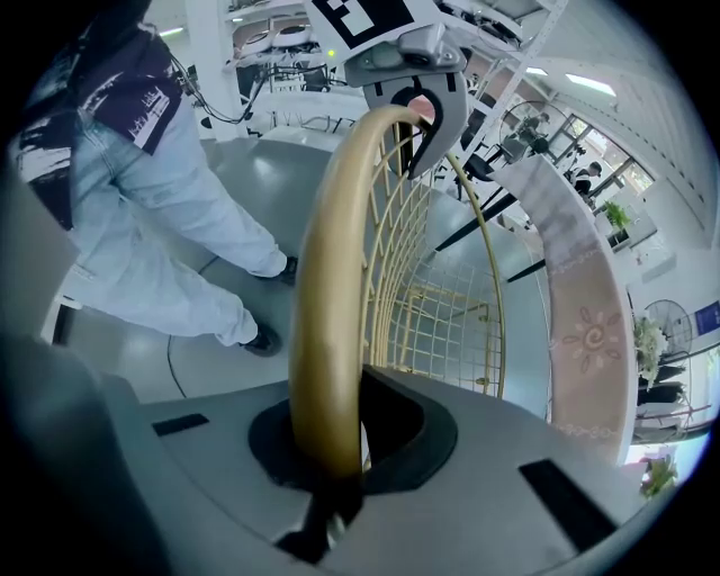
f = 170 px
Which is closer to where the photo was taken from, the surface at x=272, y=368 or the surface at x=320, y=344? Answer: surface at x=320, y=344
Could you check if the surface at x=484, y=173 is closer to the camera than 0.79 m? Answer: No.
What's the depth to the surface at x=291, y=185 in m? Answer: 1.056
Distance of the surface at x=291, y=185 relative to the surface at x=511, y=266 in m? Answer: 1.883
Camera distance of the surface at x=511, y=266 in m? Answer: 1.187
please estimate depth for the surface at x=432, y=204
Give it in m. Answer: 1.286
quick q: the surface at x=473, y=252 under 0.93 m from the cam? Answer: No.
